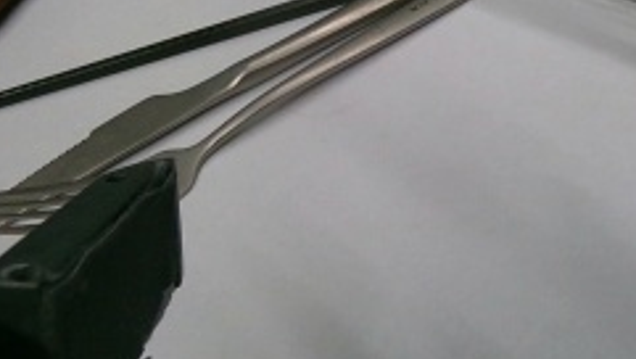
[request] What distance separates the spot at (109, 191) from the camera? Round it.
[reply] Roughly 8cm
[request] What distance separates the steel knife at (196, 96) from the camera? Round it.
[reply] Roughly 21cm
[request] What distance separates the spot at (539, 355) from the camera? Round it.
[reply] Roughly 13cm
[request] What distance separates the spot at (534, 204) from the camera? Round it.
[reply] Roughly 16cm
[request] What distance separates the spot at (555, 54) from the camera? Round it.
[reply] Roughly 19cm
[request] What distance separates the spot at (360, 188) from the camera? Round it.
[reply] Roughly 17cm
